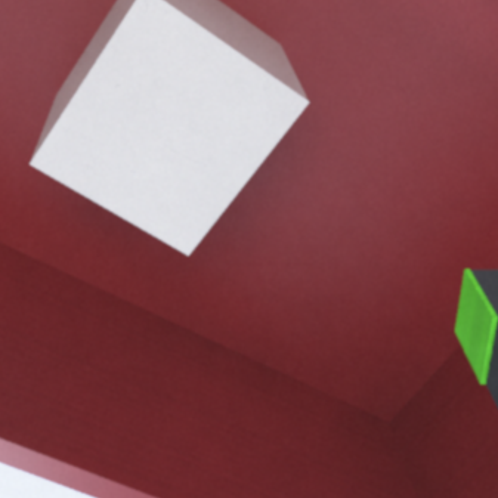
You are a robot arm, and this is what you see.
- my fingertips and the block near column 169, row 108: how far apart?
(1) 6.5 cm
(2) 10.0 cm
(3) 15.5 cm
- (1)
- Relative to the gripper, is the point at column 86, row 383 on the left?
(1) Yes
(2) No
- (1)
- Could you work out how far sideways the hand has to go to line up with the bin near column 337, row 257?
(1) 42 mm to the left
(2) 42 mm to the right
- (2)
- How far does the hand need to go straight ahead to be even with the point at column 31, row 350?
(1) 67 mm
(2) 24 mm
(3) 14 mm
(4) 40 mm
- (1)
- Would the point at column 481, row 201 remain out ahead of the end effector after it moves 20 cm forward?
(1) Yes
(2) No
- (2)
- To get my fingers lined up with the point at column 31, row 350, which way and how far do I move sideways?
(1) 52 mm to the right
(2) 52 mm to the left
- (2)
